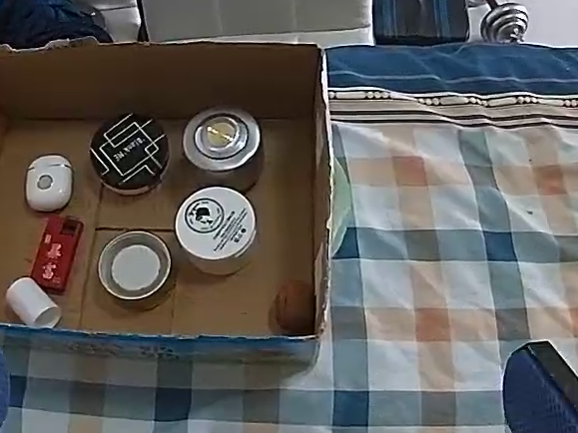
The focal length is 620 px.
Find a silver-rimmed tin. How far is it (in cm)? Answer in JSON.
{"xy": [137, 263], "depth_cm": 52.2}
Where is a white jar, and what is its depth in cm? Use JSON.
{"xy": [216, 225], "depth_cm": 51.4}
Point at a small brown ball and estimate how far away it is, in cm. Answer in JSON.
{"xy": [292, 301], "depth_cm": 51.8}
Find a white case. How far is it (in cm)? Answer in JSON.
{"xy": [46, 182], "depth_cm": 56.2}
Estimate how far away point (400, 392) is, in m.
0.474
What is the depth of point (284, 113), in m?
0.604
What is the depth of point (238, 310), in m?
0.518
